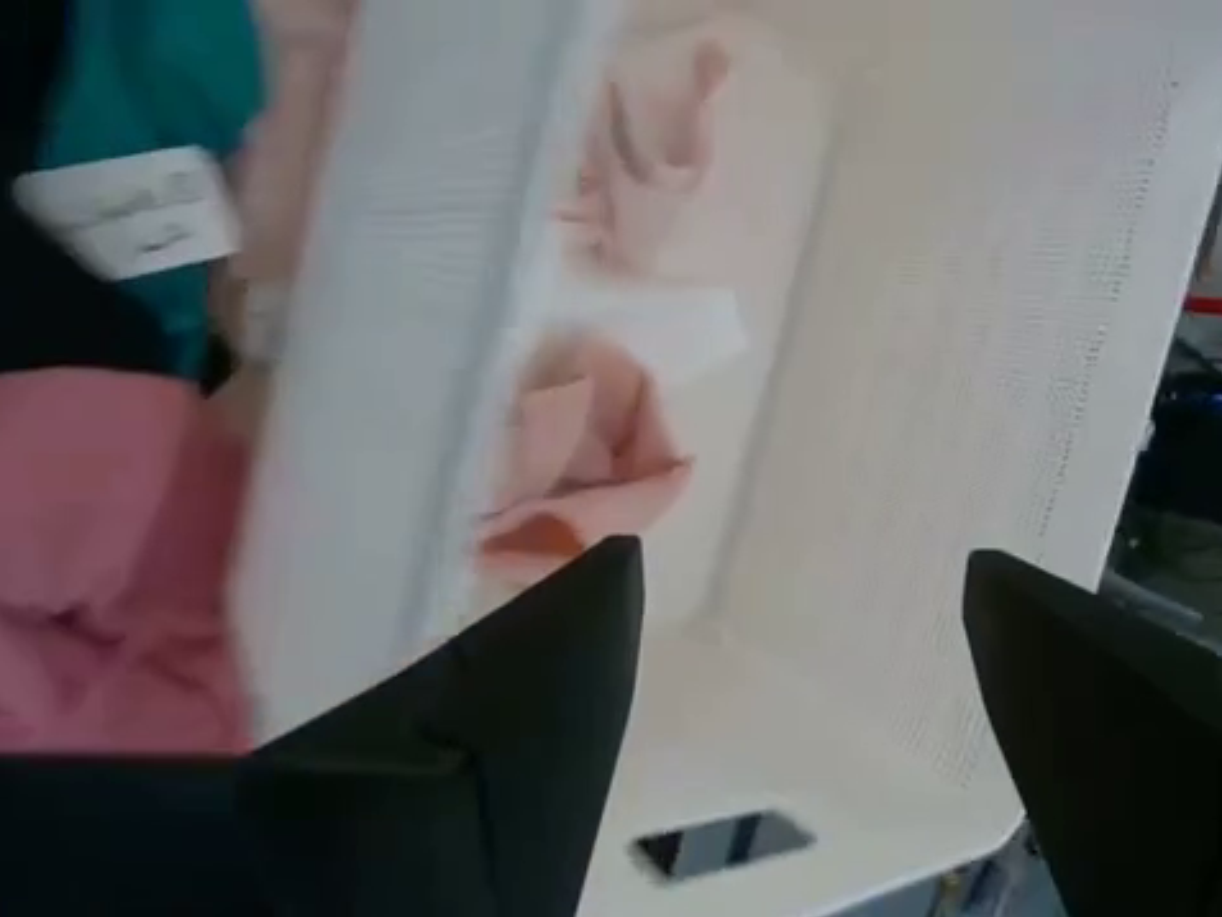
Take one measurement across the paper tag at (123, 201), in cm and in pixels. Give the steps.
Actual size ≈ 3.6 cm
Edges: (116, 160), (138, 276)
Size in the image = √((138 - 116)² + (276 - 160)²) = 118 px
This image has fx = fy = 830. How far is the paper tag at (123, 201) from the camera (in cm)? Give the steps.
Distance = focal length × actual size / size in the image = 830 × 3.6 / 118 = 25.3 cm
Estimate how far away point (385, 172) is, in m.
0.255
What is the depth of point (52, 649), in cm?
24.9
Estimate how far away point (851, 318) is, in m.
0.471
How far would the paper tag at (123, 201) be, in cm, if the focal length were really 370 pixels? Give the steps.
Distance = focal length × actual size / size in the image = 370 × 3.6 / 118 = 11.3 cm
